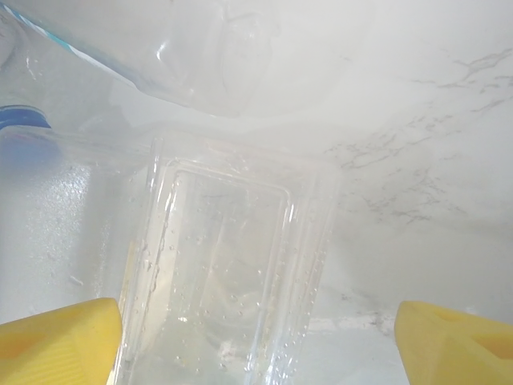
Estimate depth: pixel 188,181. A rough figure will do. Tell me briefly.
15 centimeters, roughly.
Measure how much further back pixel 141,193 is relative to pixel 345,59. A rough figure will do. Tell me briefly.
It's 3 centimeters deeper.
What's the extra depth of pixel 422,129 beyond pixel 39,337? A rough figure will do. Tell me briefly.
by 5 centimeters
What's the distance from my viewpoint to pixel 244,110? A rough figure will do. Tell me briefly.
I'd say 14 centimeters.
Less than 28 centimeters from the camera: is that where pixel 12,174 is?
Yes
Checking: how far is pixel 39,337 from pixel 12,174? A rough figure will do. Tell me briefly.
About 14 centimeters, straight-line.
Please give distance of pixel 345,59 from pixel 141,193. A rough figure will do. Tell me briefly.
I get 11 centimeters.
